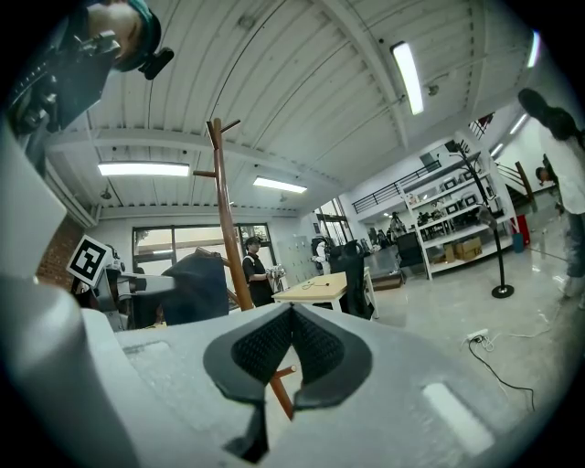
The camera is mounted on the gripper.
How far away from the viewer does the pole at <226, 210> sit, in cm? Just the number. 34.4
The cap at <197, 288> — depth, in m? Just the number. 0.217
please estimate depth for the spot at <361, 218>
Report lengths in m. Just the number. 5.642
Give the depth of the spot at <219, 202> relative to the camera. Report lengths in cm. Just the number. 34.8
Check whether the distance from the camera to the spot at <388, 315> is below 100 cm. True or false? false
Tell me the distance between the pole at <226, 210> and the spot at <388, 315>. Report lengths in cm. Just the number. 223.8
